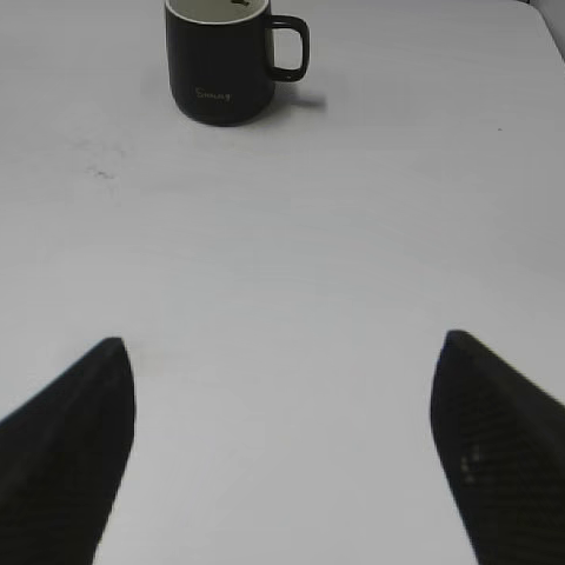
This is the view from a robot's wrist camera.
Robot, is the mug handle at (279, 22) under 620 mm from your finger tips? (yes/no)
yes
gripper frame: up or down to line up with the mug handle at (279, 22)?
up
